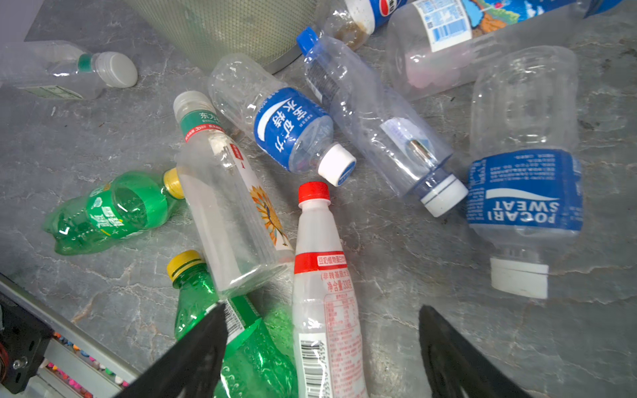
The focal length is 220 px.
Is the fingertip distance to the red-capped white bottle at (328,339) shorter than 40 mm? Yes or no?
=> No
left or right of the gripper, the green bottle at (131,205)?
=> Left
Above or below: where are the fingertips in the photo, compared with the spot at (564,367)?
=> Above
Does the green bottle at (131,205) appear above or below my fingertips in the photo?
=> Above
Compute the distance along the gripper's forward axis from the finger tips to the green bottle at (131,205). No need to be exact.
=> About 132 mm
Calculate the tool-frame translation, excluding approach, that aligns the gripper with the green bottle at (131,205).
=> Left 187 mm; down 23 mm
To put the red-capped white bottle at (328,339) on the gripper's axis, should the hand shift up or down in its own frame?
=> Down
